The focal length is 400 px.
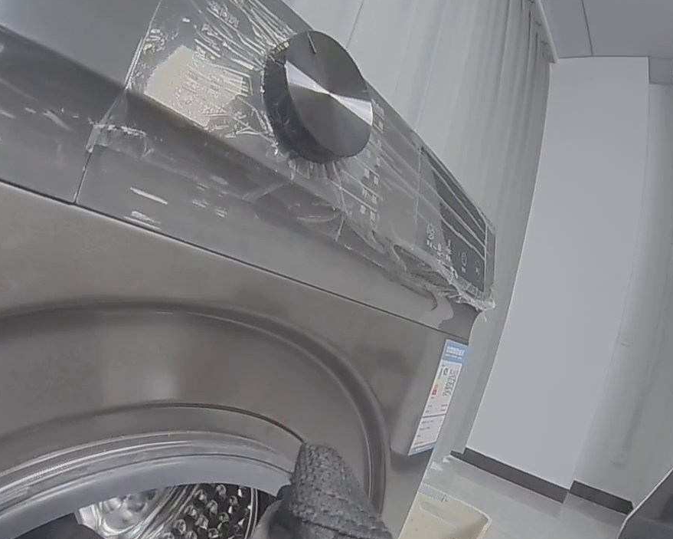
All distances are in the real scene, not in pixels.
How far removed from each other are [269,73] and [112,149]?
0.072 m

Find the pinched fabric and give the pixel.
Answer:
(324, 500)

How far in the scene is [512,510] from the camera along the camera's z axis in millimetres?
1689

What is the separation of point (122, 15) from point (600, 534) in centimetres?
241.3

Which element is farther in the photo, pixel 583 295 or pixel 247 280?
pixel 583 295

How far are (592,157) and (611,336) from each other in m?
1.104

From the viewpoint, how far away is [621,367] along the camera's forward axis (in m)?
2.004

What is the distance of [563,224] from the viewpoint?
226.8 cm

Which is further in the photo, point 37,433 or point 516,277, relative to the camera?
point 516,277

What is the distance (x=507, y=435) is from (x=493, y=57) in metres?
2.032

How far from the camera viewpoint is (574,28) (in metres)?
2.204

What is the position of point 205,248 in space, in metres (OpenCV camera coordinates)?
(-0.051, -0.008, 0.151)

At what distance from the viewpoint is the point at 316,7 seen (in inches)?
32.83

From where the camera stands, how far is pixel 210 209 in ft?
0.488

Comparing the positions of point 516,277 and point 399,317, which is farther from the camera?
point 516,277

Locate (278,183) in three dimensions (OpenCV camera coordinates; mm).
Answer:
(-25, -37, 167)

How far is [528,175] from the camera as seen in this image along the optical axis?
90.02 inches

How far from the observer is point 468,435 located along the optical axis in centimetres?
227.7
